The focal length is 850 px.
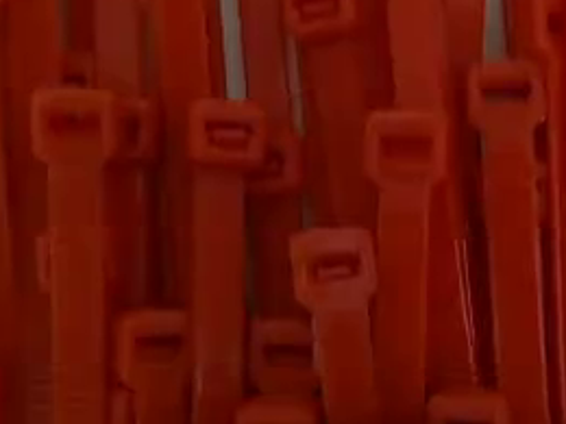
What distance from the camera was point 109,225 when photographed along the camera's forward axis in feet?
0.338

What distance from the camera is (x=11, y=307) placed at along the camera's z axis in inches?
4.16

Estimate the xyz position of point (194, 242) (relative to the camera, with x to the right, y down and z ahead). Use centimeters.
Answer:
(-1.0, 0.4, 10.3)

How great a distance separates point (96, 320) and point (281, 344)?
21 mm

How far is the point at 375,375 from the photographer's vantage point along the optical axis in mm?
98

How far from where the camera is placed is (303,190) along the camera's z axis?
106mm

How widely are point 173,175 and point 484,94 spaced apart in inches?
1.54

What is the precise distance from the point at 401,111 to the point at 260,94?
19mm

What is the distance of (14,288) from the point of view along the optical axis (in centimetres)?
10.6

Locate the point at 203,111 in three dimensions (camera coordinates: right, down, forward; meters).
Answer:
(-0.009, -0.012, 0.102)

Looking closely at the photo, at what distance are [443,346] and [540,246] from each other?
0.66 inches

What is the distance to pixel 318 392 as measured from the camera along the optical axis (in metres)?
0.099

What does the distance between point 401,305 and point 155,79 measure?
0.136 ft

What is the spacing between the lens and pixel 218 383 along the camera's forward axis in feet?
0.332

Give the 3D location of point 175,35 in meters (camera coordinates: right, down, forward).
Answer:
(-0.013, -0.022, 0.107)

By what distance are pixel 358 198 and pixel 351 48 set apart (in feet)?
0.063

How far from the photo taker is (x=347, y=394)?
0.098 m

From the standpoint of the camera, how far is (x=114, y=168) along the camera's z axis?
102 millimetres
